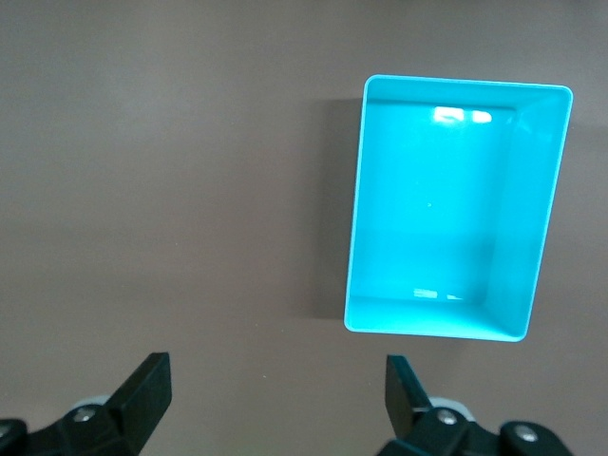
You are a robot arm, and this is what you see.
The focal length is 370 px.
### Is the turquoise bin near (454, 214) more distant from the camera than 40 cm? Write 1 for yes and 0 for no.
1

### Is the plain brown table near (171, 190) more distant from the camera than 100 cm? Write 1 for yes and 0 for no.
0

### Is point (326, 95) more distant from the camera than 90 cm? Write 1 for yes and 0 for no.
0

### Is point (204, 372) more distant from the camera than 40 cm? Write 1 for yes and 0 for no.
1

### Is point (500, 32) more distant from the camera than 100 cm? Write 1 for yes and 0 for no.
0

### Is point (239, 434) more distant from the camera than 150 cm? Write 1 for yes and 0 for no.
0

